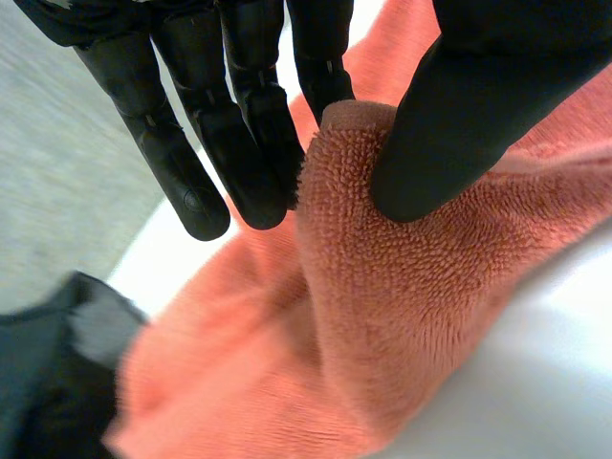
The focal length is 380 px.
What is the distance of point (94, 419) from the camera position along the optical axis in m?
0.24

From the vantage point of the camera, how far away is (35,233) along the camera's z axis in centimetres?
53.6

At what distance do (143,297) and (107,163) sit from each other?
0.28 m

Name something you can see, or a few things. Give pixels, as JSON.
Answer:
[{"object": "towel", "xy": [354, 249]}]

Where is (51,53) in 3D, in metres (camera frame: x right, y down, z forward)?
(-0.371, -0.261, 0.540)

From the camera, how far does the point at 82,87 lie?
1.854 feet

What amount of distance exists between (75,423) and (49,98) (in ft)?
1.63

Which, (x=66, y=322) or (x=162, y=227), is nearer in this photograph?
(x=66, y=322)

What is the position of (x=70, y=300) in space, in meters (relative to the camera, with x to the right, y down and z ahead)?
(-0.221, 0.063, 0.347)

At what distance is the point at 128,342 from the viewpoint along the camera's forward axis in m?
0.26

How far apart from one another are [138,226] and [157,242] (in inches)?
5.05

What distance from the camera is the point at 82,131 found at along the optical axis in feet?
1.86

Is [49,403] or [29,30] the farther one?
[29,30]

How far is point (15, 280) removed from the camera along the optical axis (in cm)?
52.3

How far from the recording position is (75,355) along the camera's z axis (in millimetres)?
250

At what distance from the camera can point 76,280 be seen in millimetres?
387

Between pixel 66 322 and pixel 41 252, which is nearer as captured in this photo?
pixel 66 322

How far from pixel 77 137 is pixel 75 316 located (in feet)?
1.15
